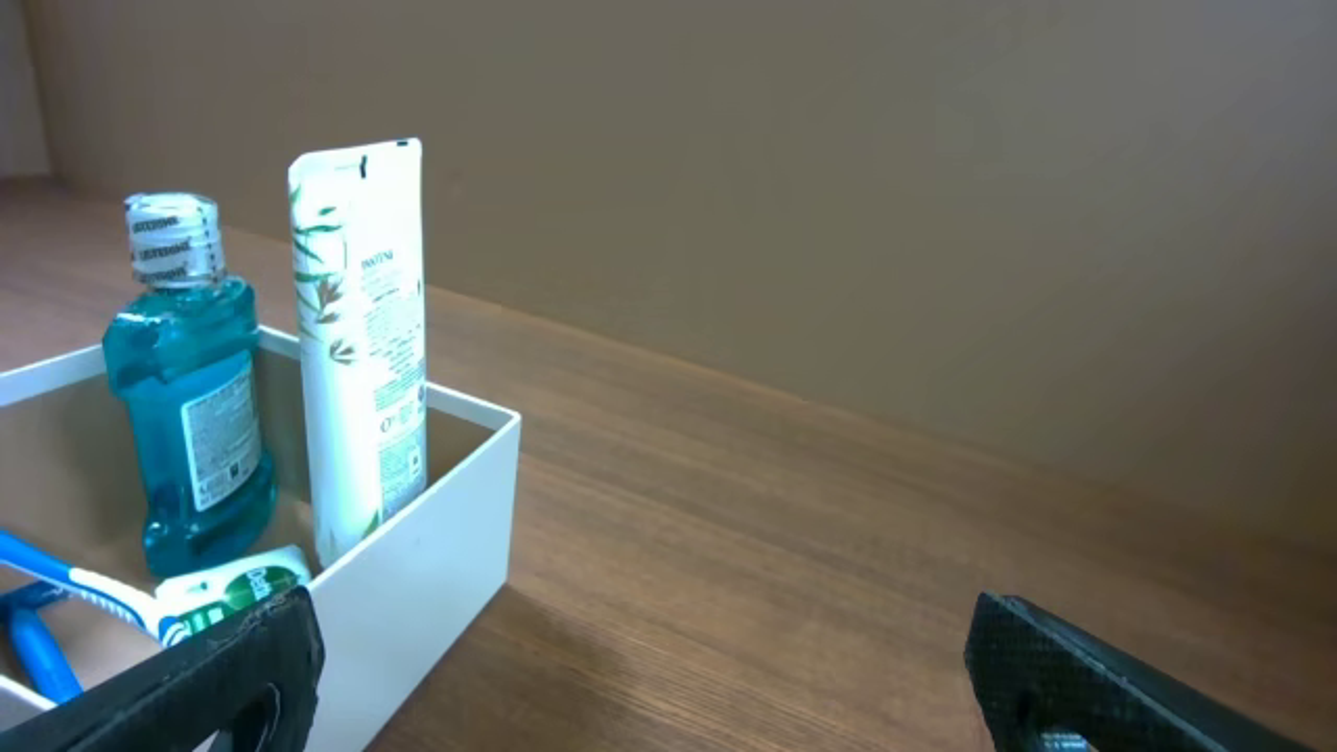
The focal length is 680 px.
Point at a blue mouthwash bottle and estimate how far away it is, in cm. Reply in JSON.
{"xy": [178, 343], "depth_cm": 26.7}
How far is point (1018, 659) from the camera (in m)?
0.083
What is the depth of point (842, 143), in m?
0.532
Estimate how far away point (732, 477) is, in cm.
48.5
